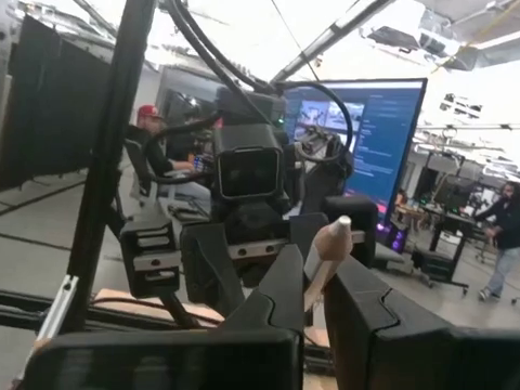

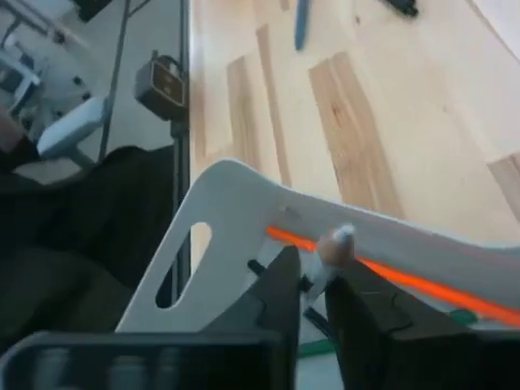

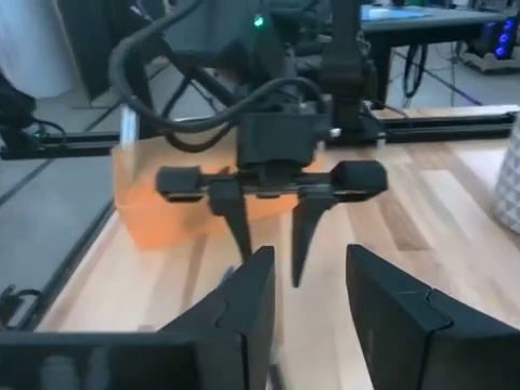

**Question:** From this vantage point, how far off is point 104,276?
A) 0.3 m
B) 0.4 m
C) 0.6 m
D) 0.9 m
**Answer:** B)

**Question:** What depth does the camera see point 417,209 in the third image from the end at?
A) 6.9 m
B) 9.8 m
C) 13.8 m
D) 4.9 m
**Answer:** D)

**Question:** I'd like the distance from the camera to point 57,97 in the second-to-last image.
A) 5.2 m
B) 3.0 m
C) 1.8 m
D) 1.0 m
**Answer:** B)

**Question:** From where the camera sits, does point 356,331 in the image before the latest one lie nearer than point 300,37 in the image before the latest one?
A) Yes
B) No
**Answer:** A)

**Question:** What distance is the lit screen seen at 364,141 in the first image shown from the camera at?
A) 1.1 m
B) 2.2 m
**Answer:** A)

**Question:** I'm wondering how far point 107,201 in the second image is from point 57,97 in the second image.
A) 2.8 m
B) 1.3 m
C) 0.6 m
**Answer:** A)

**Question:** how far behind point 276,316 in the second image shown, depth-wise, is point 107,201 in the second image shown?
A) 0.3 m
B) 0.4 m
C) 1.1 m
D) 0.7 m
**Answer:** D)

